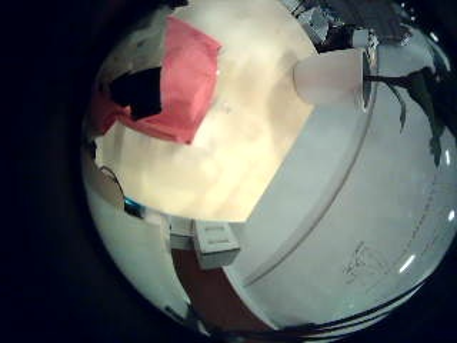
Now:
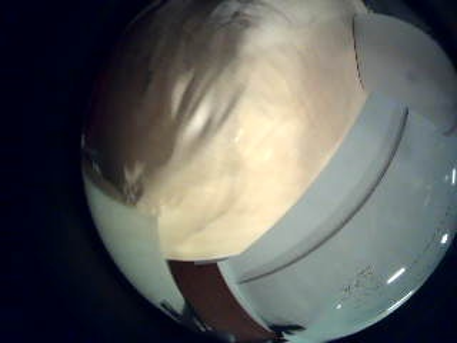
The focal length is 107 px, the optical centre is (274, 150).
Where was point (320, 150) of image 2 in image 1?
[283, 136]
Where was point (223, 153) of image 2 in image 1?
[245, 132]
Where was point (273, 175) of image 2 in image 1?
[261, 143]
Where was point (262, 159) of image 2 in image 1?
[256, 135]
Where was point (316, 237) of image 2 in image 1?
[309, 221]
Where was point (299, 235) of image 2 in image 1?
[294, 222]
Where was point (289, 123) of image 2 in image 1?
[264, 123]
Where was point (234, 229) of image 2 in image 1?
[244, 178]
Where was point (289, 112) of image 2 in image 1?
[264, 120]
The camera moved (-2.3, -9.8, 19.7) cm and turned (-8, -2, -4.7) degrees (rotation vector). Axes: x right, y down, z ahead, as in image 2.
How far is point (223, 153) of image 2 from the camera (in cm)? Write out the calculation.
In image 1: (245, 132)
Lens distortion: small
Corrected for the turn = (245, 132) rotated by (8, 2, 4.7) degrees = (250, 114)
Shift in y = 114 - 153 = -39 px
Pixels from centre = 114 - 150 = -36 px
Depth = (focal length * move down - pixels from centre * move ahead) / shift = (107 * (-9.8) - (-36) * 19.7) / (-39) = (-1048.6 - (-709.2)) / (-39) = -339.4 / (-39) = 8.7 cm
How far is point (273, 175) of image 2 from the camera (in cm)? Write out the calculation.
In image 1: (261, 143)
Lens distortion: small
Corrected for the turn = (261, 143) rotated by (8, 2, 4.7) degrees = (266, 127)
Shift in y = 127 - 175 = -48 px
Pixels from centre = 127 - 150 = -23 px
Depth = (focal length * move down - pixels from centre * move ahead) / shift = (107 * (-9.8) - (-23) * 19.7) / (-48) = (-1048.6 - (-453.1)) / (-48) = -595.5 / (-48) = 12.4 cm
